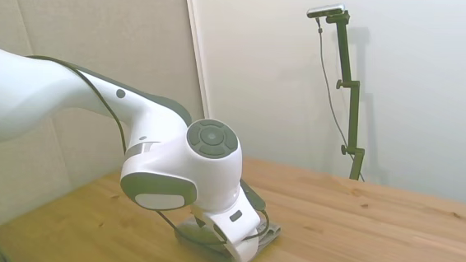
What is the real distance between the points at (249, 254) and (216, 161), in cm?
21.0
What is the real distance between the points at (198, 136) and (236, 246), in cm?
20.5
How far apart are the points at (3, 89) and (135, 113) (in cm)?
19.8
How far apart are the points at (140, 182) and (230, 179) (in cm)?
12.5
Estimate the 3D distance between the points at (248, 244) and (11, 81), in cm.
40.5
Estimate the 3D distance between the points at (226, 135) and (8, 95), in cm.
26.0
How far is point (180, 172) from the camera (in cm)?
44.3
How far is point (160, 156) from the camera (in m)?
0.45
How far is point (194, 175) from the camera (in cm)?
44.4
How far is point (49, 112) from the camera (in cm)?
40.3
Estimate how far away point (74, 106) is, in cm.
47.6
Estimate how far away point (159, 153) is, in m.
0.45
